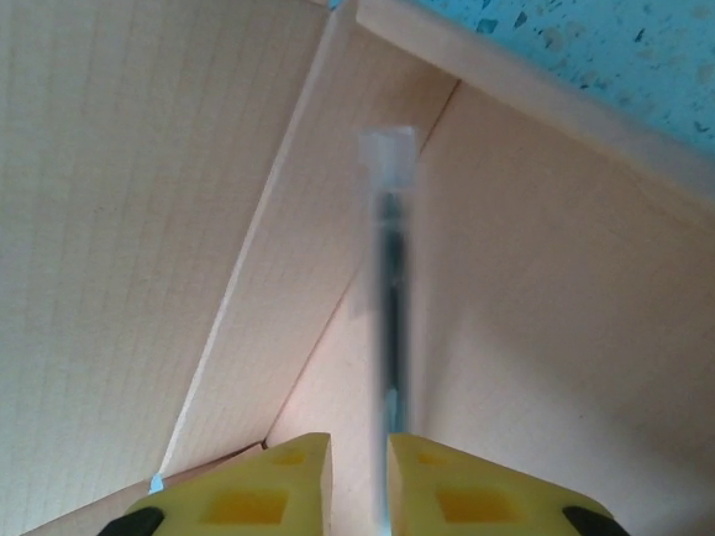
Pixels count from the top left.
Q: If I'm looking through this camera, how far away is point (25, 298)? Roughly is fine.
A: Approx. 76 millimeters.
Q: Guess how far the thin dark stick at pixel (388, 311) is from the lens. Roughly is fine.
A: Approx. 125 millimeters.
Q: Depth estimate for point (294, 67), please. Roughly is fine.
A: Approx. 82 millimeters.
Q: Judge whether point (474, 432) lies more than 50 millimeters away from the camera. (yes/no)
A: Yes.
